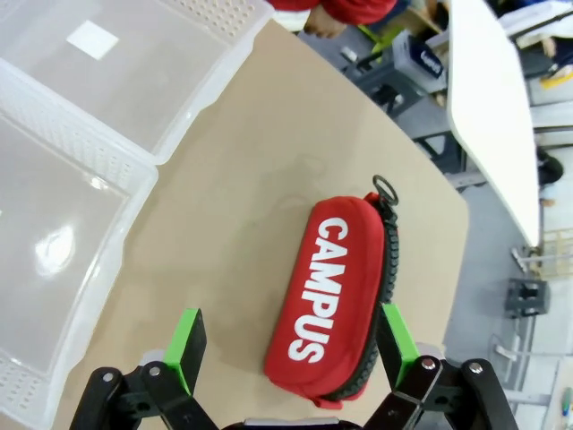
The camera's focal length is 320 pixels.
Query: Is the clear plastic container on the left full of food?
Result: No, it looks empty.
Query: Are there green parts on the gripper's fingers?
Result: Yes, both fingers have green parts on them.
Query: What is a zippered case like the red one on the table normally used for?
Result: Holding pens and pencils.
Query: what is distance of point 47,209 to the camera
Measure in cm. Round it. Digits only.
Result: 22
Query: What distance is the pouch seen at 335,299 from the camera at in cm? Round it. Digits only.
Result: 30
